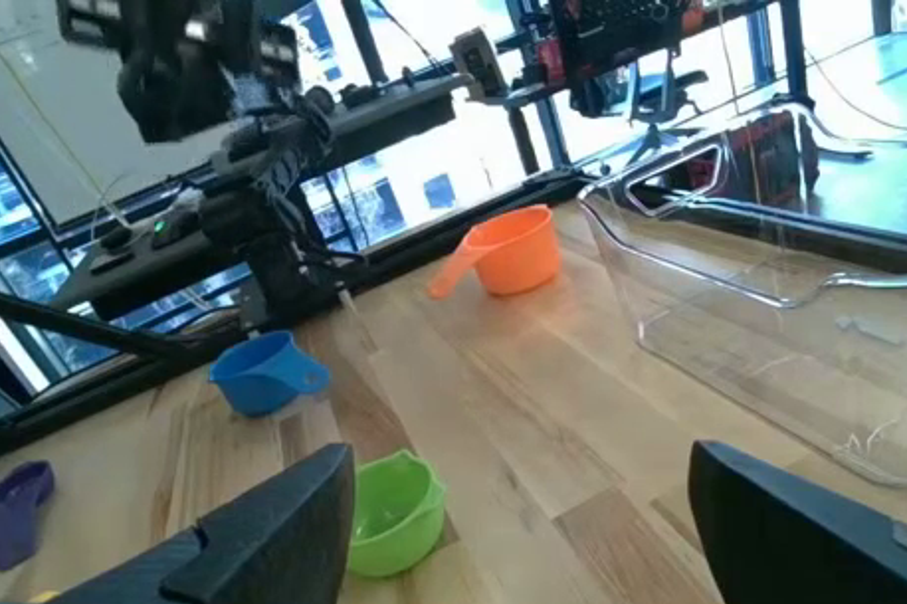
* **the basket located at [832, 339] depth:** 376 mm
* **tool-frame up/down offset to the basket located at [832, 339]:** Down: 65 mm
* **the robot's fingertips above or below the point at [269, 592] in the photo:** Above
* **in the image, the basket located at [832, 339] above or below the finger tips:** Above
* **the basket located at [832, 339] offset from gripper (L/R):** Right: 205 mm
